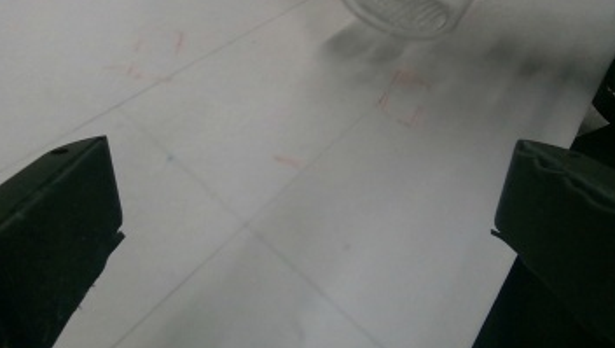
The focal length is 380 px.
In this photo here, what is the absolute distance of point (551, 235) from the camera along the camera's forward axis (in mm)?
74

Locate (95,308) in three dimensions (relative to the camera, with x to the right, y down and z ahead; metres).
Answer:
(-0.081, 0.051, 0.138)

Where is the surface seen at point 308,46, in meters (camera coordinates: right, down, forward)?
(0.000, -0.083, 0.250)

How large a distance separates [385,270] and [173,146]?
11.8 cm

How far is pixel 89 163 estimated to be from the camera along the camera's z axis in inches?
2.77

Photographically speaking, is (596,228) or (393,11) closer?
(596,228)

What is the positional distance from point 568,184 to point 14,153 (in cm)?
20.2

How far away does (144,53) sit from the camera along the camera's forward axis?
0.701 ft

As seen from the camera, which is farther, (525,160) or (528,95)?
(528,95)

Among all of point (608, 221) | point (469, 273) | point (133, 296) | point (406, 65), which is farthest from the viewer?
point (406, 65)

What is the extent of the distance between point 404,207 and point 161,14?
7.36 inches

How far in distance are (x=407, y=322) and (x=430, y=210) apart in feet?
0.203

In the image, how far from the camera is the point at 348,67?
24.8 cm

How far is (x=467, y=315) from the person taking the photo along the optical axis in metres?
0.174

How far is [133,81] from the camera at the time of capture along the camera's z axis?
20.1 centimetres

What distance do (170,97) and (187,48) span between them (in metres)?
0.041

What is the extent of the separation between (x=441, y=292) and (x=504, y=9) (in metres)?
0.273

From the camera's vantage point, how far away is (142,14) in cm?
23.1

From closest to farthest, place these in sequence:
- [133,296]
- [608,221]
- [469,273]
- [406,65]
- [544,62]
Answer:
[608,221]
[133,296]
[469,273]
[406,65]
[544,62]

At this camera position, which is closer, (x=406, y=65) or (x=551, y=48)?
(x=406, y=65)

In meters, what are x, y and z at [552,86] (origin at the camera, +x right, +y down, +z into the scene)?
(0.181, -0.064, 0.292)

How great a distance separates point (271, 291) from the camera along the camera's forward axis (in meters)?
0.158

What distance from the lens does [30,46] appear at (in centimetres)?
19.7
